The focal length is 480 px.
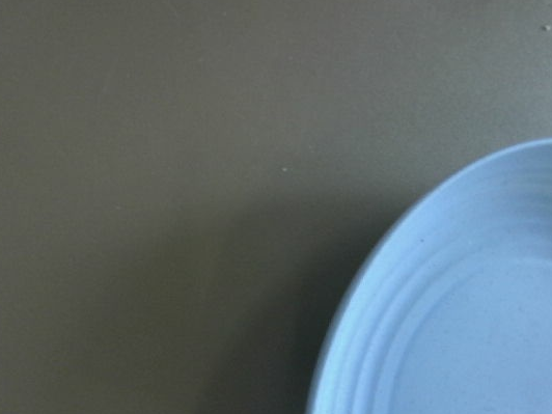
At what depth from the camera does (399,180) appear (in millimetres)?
199

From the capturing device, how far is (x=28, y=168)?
0.546ft

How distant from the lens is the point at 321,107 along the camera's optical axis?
19.4cm

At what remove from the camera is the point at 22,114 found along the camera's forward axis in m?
0.168

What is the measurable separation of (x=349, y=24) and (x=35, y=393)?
182mm

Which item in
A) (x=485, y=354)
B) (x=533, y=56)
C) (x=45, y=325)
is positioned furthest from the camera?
(x=533, y=56)

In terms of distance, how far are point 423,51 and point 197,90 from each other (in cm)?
9.8

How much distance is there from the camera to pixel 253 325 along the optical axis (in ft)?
0.588

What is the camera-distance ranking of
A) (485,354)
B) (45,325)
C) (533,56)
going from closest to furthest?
1. (45,325)
2. (485,354)
3. (533,56)

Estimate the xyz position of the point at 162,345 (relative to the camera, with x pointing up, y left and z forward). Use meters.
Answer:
(-0.050, 0.041, 0.171)

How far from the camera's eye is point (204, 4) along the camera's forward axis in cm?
18.7

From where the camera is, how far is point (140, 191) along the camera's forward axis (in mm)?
175

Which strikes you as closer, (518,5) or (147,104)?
(147,104)

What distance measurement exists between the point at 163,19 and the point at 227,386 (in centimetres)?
13.9

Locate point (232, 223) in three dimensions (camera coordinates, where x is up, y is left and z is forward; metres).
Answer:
(-0.006, 0.016, 0.181)

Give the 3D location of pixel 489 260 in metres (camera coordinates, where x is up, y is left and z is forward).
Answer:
(-0.022, -0.086, 0.195)

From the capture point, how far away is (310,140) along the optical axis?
191mm

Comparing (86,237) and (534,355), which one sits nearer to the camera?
(86,237)

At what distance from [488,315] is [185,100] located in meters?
0.147

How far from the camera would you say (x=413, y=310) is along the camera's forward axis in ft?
0.604

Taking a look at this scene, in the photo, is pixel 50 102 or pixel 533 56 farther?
pixel 533 56

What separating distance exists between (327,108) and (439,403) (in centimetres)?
12.4
